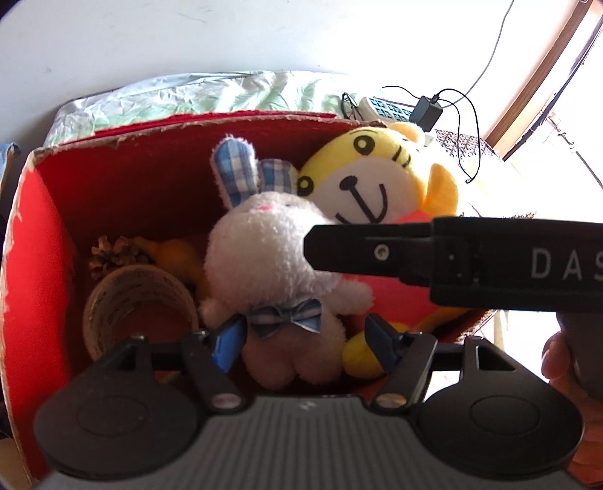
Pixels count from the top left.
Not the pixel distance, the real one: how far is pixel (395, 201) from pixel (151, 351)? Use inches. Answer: 6.2 in
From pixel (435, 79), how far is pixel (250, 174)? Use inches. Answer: 33.7 in
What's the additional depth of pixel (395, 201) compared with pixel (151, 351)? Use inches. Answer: 3.6 in
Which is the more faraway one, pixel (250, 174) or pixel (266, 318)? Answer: Pixel (250, 174)
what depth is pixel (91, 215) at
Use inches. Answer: 6.5 in
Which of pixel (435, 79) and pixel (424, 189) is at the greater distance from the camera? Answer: Pixel (435, 79)
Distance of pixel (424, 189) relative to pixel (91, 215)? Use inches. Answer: 9.7 in
